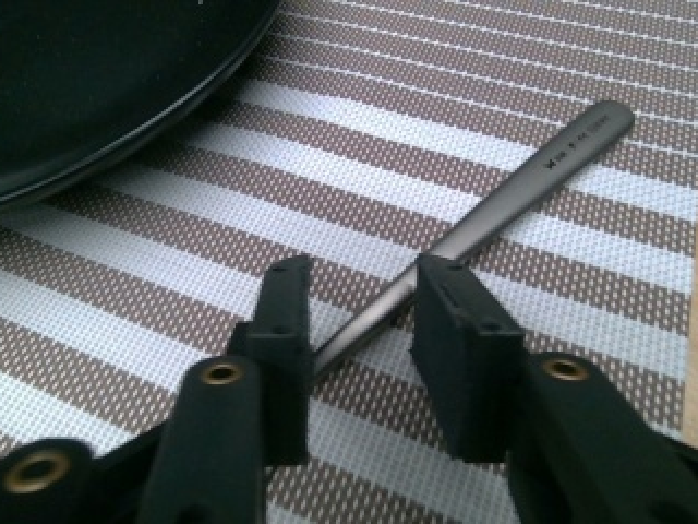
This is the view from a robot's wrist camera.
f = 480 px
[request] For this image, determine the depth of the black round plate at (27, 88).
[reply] ~147 mm.
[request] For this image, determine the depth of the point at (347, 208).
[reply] ~131 mm.
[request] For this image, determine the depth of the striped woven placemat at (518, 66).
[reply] ~158 mm.
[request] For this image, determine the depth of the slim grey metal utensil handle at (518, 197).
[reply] ~126 mm.
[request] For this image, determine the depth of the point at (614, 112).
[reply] ~139 mm.
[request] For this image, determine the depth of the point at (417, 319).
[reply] ~92 mm.
